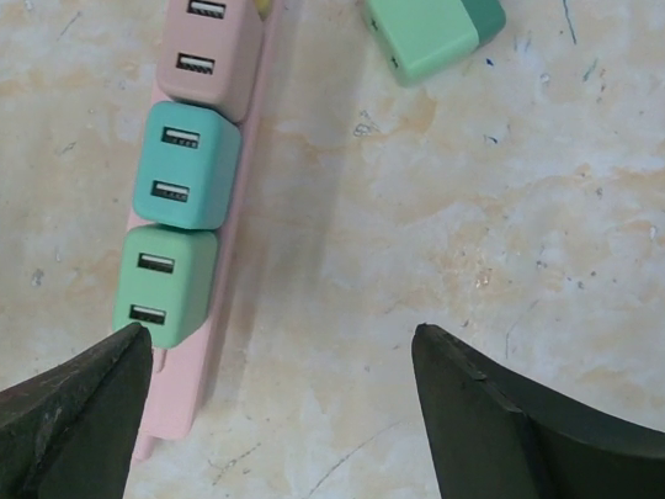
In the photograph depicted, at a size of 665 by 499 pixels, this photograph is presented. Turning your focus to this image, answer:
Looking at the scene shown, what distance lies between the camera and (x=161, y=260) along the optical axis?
0.180 metres

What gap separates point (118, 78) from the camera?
0.243 m

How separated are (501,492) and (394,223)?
16.6 cm

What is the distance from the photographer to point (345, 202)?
24.8 cm

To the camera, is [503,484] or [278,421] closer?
[503,484]

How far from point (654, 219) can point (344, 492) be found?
19.2 cm

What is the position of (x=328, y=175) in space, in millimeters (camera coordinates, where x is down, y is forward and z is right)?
(-34, 247, -2)

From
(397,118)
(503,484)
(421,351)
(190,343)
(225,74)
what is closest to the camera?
(503,484)

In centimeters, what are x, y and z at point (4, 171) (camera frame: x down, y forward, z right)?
(-3.7, 24.6, -15.8)

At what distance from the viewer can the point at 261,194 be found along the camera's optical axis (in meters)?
0.247

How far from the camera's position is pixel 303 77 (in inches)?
9.60

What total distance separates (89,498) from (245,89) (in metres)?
0.138

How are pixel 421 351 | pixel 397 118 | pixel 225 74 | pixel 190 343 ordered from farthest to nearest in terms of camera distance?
pixel 397 118 → pixel 190 343 → pixel 225 74 → pixel 421 351

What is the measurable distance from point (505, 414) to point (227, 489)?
0.682ft

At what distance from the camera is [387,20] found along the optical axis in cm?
21.7

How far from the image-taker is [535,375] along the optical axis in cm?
25.3

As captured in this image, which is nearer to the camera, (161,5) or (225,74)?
(225,74)

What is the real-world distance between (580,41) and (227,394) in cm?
22.9

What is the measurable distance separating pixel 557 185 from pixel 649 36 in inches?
2.97

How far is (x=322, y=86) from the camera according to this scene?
24.4 centimetres

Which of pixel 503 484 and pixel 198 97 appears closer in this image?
pixel 503 484

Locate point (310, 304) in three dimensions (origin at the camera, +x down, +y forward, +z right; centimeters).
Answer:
(2.6, 25.1, -1.1)

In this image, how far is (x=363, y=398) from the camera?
0.254 metres
